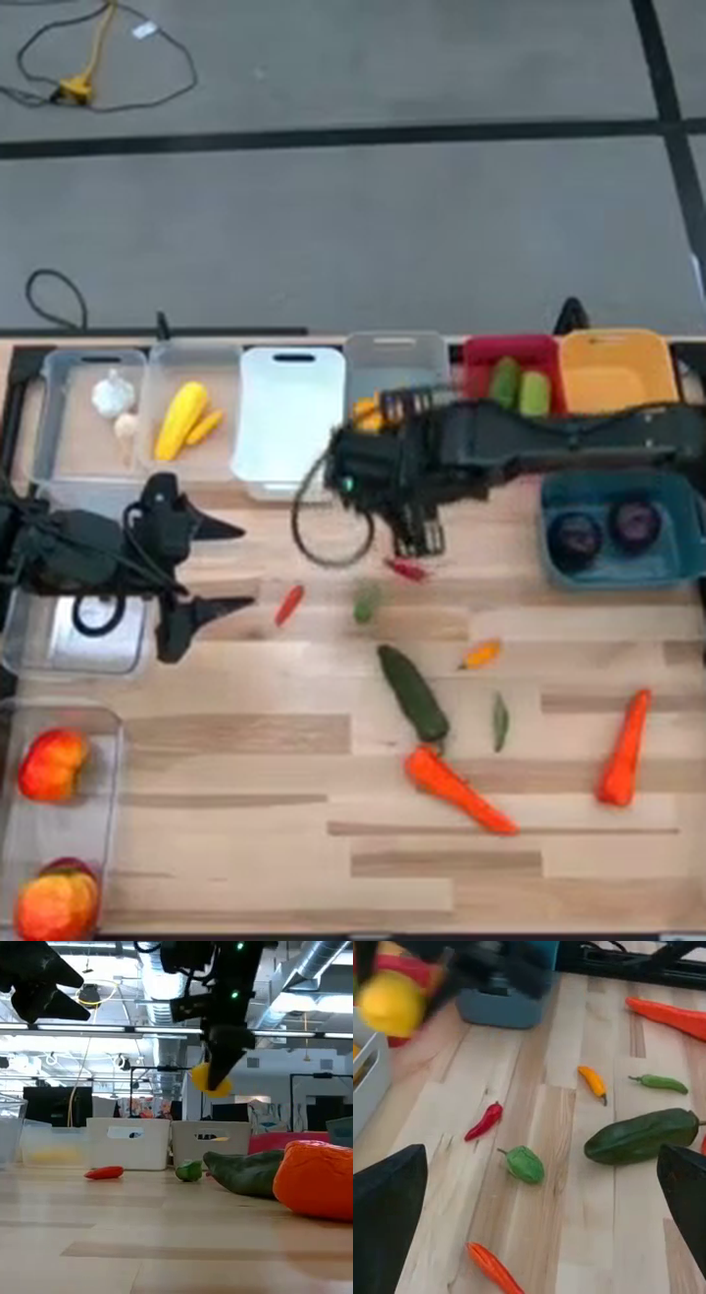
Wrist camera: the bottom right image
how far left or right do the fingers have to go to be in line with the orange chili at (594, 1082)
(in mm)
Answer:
86 mm right or so.
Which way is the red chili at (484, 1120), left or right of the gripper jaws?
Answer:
The red chili at (484, 1120)? left.
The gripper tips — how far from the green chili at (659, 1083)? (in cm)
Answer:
About 35.8 cm from the green chili at (659, 1083).
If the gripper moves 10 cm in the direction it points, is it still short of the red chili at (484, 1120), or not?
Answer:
yep
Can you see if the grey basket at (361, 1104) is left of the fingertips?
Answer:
yep
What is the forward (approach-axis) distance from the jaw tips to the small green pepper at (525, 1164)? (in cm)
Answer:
18.6 cm in the pointing direction.
